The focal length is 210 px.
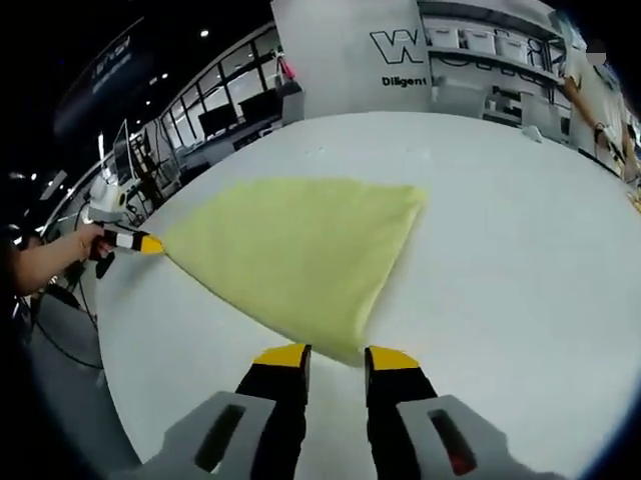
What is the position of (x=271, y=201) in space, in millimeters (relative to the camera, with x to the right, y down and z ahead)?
(-89, -73, 299)

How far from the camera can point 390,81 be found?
1765 millimetres

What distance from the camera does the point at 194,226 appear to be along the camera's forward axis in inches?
12.07

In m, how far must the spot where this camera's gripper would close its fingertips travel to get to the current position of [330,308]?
0.033

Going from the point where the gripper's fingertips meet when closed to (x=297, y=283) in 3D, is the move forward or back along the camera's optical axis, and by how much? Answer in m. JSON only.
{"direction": "forward", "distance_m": 0.051}

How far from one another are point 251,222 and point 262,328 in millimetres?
164

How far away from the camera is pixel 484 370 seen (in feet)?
0.303

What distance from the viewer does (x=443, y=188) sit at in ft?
0.801

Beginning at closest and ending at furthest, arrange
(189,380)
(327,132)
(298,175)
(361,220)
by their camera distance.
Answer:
(189,380) → (361,220) → (298,175) → (327,132)

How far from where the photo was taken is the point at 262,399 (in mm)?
58

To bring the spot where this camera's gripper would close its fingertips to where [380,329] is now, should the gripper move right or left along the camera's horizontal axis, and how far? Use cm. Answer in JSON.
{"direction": "right", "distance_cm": 2.1}

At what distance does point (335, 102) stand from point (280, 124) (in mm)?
722

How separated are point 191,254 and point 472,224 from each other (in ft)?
1.160

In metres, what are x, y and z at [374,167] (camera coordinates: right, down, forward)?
(0.069, -0.138, 0.325)

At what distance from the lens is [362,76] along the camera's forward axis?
1817 mm

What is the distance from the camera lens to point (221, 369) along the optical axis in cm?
12.9

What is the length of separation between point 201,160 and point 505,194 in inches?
109.77

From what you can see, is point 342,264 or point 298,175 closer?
point 342,264

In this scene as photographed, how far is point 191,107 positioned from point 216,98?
1055mm

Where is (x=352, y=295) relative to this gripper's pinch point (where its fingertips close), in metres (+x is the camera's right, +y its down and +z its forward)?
(0.004, -0.021, 0.032)

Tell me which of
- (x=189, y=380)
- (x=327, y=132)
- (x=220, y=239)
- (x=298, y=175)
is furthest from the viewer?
(x=327, y=132)

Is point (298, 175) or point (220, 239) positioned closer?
point (220, 239)

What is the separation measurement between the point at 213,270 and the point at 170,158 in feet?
14.031

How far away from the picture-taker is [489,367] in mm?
92

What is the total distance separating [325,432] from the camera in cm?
9.0

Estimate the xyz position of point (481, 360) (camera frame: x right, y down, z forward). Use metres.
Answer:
(0.097, 0.071, 0.098)

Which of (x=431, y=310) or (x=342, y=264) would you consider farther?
(x=342, y=264)
